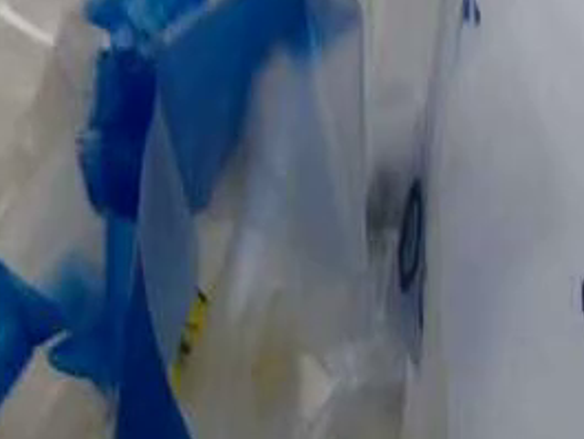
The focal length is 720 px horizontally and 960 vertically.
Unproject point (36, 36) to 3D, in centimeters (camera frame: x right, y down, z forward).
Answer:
(-14.4, -7.7, 39.4)

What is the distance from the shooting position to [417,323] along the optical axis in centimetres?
27.0

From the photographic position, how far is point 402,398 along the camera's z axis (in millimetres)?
272

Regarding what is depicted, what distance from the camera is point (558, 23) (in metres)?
0.252

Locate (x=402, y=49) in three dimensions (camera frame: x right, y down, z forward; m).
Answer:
(0.040, -0.047, 0.279)

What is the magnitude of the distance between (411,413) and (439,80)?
9.2 cm

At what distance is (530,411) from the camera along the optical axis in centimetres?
24.9

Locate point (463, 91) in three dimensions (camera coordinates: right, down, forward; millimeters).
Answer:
(60, -34, 267)

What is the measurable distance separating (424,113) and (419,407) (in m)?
0.081

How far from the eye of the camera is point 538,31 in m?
0.255

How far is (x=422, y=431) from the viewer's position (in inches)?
10.54

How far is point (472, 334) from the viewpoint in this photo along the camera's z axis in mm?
261

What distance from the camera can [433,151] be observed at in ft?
0.888

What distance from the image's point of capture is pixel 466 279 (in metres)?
0.263
